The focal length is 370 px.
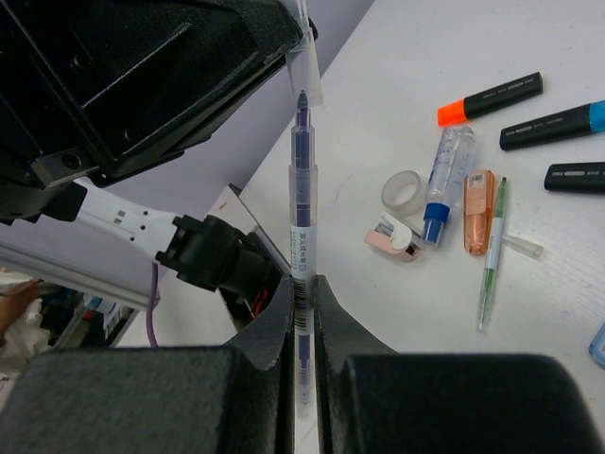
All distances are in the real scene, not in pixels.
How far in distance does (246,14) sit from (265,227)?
517 mm

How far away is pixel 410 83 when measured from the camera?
50.7cm

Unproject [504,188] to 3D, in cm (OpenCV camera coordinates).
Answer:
(17.9, -4.1, 34.0)

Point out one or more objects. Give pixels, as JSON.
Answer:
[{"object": "clear-barrelled blue pen", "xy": [302, 213]}]

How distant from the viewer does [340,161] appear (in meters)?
0.545

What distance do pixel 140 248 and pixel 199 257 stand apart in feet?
0.229

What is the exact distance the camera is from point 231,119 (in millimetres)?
716

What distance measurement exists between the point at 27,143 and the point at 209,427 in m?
0.139

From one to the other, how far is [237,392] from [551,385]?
2.9 centimetres

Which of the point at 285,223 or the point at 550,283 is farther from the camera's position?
the point at 285,223

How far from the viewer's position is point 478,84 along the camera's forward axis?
1.379 ft

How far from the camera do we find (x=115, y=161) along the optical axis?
13.0 cm

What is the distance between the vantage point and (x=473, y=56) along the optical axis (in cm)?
44.6

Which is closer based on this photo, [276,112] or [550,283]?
[550,283]

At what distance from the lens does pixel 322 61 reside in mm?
735

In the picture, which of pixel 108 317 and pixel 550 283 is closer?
pixel 550 283

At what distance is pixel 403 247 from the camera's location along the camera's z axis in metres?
0.365

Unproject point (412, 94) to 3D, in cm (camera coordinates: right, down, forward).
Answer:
(13.7, -18.5, 49.5)
